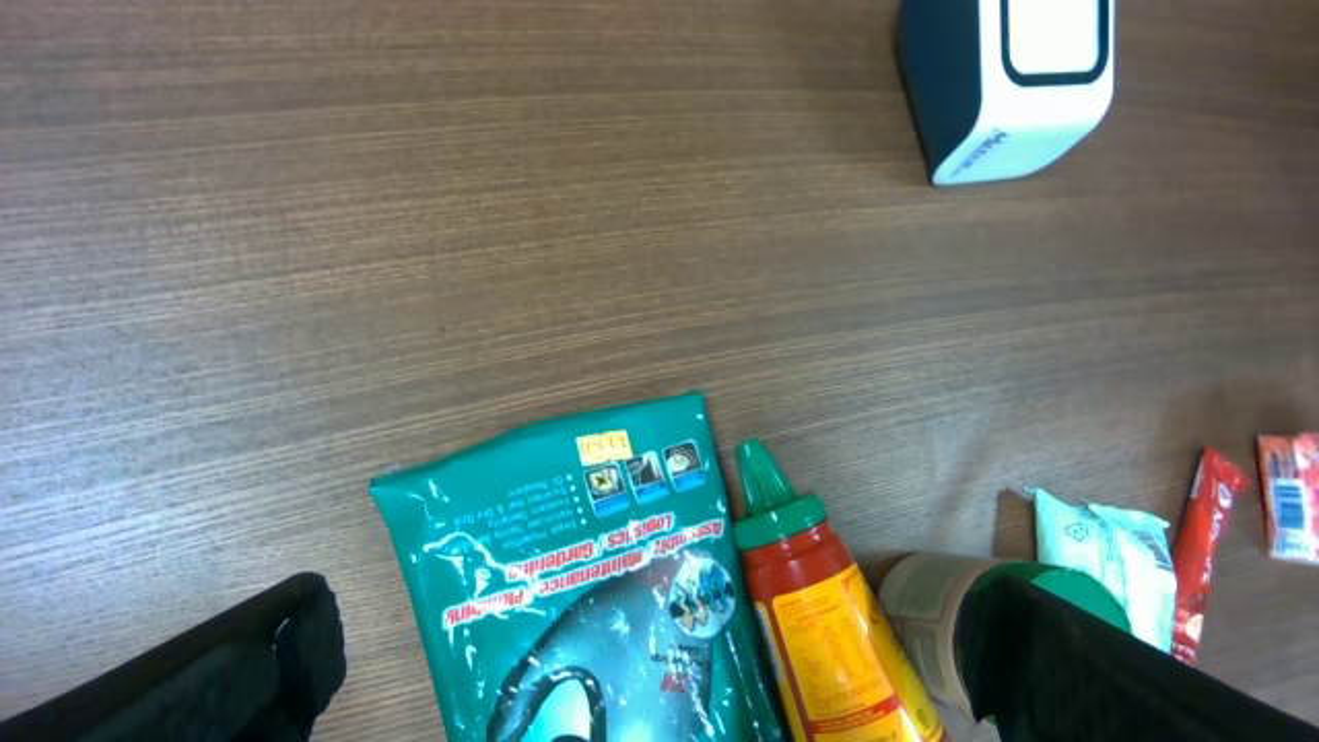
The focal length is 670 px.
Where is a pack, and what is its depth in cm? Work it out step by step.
Pixel: (561, 528)
Endpoints: (424, 638), (738, 562)
Apparent span = sqrt((738 - 424)^2 + (638 - 562)^2) = 323 px
True span ≈ 12.7 cm
Distance = focal length * true span / apparent span = 670 * 12.7 / 323 = 26.3 cm
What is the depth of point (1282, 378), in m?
0.43
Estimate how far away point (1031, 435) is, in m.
0.36
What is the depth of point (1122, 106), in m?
0.43
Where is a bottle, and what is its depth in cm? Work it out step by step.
Pixel: (850, 683)
Endpoints: (764, 632), (863, 582)
Apparent span = sqrt((863 - 764)^2 + (632 - 582)^2) = 111 px
True span ≈ 4.5 cm
Distance = focal length * true span / apparent span = 670 * 4.5 / 111 = 27.2 cm
